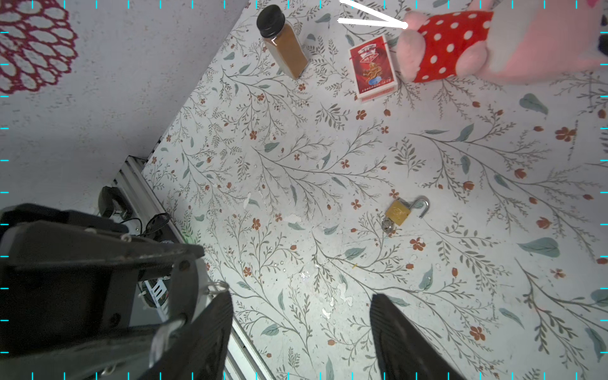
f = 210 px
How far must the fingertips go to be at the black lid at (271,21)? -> 357 millimeters
